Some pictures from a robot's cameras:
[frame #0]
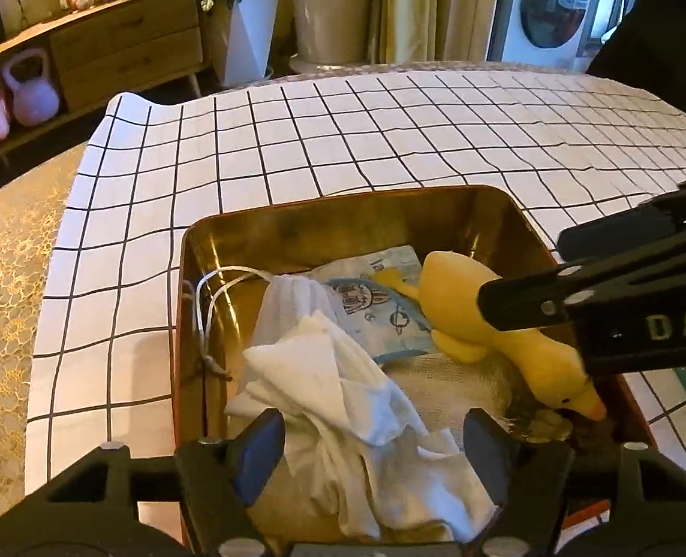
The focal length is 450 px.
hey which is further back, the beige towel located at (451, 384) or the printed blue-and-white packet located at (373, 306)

the printed blue-and-white packet

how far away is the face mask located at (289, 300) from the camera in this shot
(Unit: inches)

8.3 inches

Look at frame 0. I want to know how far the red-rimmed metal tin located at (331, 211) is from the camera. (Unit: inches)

9.6 inches

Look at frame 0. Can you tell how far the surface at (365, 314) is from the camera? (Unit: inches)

9.2 inches

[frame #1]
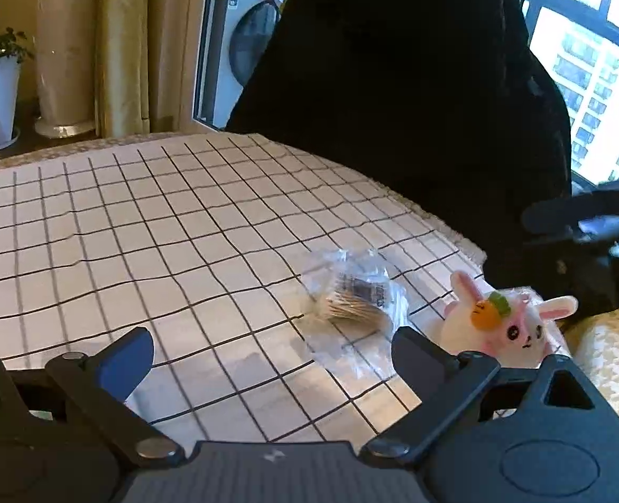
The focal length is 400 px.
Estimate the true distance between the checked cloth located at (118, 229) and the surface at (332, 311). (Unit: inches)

9.7 inches

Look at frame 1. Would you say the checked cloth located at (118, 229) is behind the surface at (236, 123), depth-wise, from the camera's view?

no

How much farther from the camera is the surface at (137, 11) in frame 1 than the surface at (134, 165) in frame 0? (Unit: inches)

32.4 inches

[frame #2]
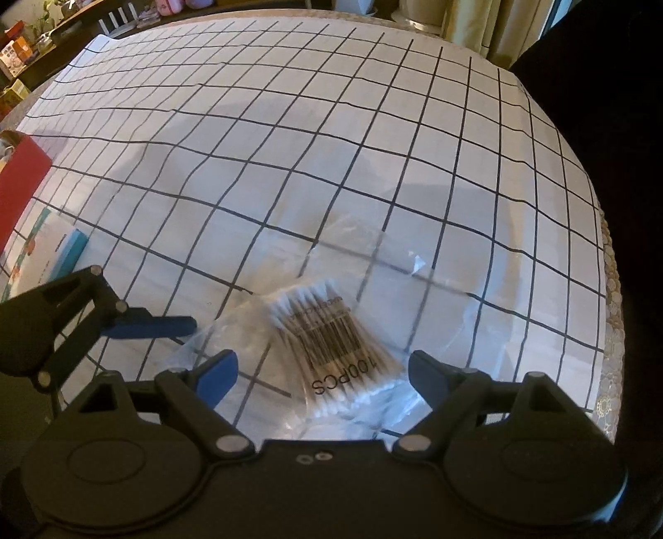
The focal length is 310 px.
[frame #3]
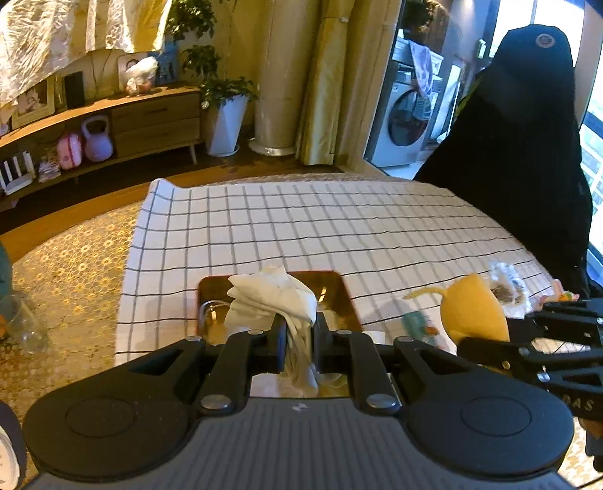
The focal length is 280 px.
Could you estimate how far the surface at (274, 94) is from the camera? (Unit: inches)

60.4 inches

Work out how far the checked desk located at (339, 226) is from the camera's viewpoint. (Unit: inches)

21.1 inches

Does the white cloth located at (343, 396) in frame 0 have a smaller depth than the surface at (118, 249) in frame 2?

yes

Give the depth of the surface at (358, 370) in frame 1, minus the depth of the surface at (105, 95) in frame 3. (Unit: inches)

-35.5 inches

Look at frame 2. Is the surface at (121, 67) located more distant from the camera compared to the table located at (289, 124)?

yes

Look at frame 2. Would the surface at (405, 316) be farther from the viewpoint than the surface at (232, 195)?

no

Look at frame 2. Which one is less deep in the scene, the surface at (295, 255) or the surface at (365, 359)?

the surface at (365, 359)

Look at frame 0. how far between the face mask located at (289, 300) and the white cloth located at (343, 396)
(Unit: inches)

2.9 inches

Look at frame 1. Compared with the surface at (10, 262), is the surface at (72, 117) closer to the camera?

no

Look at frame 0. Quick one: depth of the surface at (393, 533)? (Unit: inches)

5.3 inches

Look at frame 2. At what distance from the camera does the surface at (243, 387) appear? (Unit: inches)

6.3 inches

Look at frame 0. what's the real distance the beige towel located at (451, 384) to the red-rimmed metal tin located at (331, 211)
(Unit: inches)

4.4 inches

